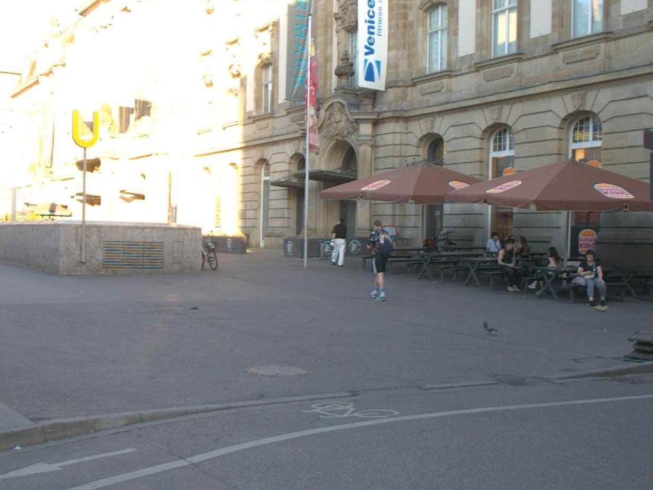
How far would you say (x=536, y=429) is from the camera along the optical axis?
7.35 metres

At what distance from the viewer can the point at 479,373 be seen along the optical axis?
10263mm

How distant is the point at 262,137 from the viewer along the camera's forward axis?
46602 mm

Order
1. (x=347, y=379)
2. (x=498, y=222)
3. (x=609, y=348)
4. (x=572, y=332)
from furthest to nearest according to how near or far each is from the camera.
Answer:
(x=498, y=222) → (x=572, y=332) → (x=609, y=348) → (x=347, y=379)

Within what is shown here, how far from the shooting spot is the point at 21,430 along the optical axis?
6201mm

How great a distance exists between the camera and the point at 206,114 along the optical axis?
54.3m

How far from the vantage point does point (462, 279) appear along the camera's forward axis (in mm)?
25641

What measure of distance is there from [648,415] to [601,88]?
69.6 feet

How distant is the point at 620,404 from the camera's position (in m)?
8.61

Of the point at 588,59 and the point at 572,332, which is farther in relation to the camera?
the point at 588,59

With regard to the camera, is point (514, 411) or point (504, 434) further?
point (514, 411)

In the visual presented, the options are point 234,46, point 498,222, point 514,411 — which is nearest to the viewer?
point 514,411

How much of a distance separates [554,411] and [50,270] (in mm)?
19779

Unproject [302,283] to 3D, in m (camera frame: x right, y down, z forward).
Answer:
(-0.64, 0.96, 22.85)

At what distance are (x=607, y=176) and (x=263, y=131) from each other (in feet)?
87.1

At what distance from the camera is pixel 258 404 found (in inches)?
316

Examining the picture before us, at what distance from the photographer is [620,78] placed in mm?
26849

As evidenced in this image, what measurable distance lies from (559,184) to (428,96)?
13724 mm

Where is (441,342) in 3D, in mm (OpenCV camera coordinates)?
(1677, 1355, 12889)

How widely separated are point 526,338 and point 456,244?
15.5m

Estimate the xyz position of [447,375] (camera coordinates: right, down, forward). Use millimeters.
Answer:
(1372, 1411, 9962)

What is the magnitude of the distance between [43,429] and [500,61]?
90.1 ft

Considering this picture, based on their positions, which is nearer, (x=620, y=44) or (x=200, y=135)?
(x=620, y=44)
